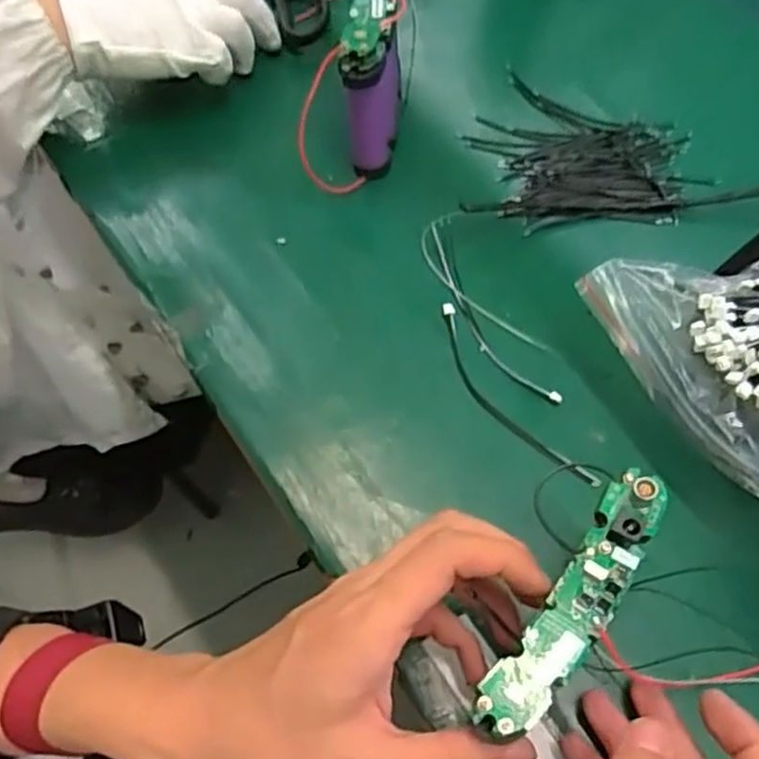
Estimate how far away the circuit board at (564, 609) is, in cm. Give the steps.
Endpoints: (657, 477), (490, 736)
Physical size ~ 11.3 cm
Size in the image = sqrt((657 - 490)**2 + (736 - 477)**2) = 308 px
Focal length ~ 750 px
Distance = focal length * physical size / size in the image = 750 * 11.3 / 308 = 27.5 cm
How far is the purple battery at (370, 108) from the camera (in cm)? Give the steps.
Endpoints: (393, 36), (367, 180)
Physical size ~ 8.7 cm
Size in the image = sqrt((393 - 367)**2 + (180 - 36)**2) = 146 px
Distance = focal length * physical size / size in the image = 750 * 8.7 / 146 = 44.7 cm
